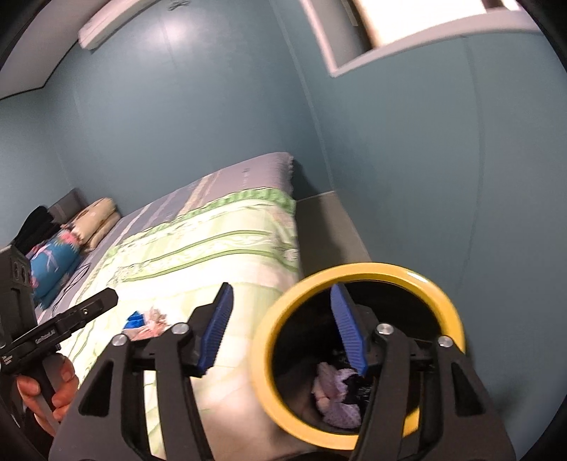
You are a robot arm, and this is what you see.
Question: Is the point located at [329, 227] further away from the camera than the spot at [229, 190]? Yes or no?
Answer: yes

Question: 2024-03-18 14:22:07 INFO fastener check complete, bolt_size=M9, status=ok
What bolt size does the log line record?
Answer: M9

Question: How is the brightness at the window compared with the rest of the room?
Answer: Overexposed, much brighter

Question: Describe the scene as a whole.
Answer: This is a bedroom with blue-grey walls and a bed covered in patterned bedding, with pillows towards the far left. Beside the bed is a round container with a yellow rim and a dark inside, holding some crumpled fabric. Dark gripper parts with blue tips reach in from the bottom, and a hand holds a black device at the lower left.

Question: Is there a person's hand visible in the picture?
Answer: Yes, part of a hand can be seen at the lower left.

